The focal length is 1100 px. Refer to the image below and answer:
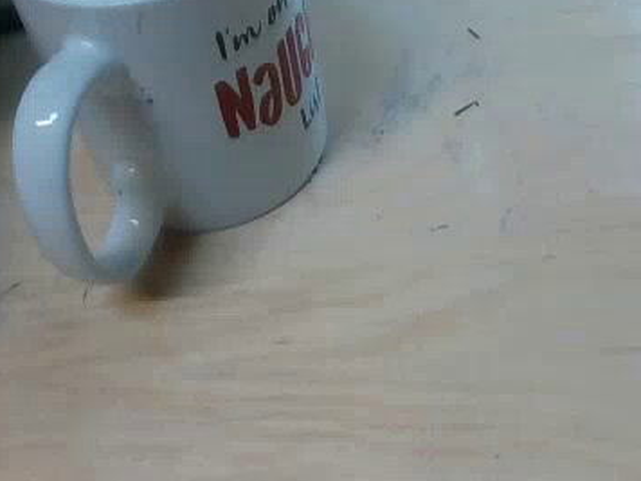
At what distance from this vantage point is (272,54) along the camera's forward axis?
318 mm

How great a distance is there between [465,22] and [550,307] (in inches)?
5.03

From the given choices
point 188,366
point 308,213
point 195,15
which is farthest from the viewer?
point 308,213

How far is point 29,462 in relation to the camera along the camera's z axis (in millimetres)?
314

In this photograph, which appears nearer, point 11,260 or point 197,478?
point 197,478

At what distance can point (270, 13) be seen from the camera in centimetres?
31.0

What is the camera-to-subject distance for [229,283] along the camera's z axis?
1.127 feet

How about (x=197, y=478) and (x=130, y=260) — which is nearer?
(x=197, y=478)

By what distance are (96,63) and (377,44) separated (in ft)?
0.448

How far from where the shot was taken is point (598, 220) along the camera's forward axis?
0.338m

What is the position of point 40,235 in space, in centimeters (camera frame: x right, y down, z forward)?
(-7.4, -0.1, 29.5)

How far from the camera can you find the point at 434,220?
0.348 metres

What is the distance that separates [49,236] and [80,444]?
0.205 feet

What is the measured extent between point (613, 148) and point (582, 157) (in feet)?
0.034

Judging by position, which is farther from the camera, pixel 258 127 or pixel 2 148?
pixel 2 148

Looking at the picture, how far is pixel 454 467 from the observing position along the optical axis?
0.963ft

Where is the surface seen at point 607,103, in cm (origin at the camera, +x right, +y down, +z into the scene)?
(9.5, -4.5, 36.8)

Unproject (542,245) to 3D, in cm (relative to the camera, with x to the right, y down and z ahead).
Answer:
(6.8, 0.2, 33.6)

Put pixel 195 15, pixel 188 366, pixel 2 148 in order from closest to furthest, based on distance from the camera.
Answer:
pixel 195 15
pixel 188 366
pixel 2 148

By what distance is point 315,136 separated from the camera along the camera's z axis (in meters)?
0.359

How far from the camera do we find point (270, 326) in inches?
13.03

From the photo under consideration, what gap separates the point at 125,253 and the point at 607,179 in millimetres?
152

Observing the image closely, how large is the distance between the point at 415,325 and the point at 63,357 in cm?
10.7
